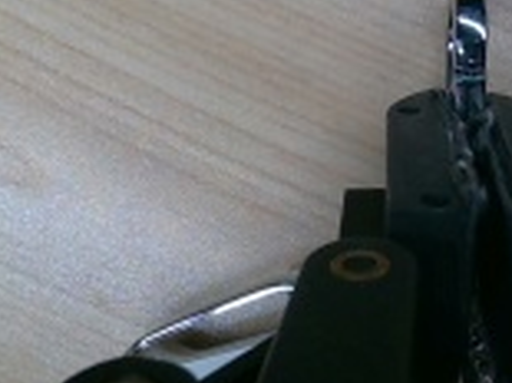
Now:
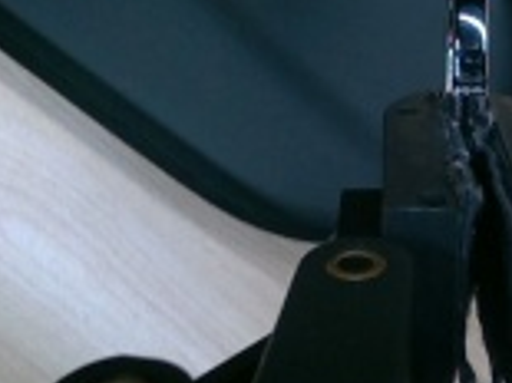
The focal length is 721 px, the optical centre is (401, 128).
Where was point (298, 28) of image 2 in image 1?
out of view
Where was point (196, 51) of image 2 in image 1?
out of view
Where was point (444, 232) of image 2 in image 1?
on the gripper
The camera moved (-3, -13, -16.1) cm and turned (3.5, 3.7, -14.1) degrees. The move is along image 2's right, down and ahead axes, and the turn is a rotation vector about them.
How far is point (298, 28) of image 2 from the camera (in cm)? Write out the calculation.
Match in image 1: out of view, so can't triangulate
Depth ≈ 28.0 cm
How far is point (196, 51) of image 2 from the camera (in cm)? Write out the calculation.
Match in image 1: out of view, so can't triangulate
Depth ≈ 27.7 cm
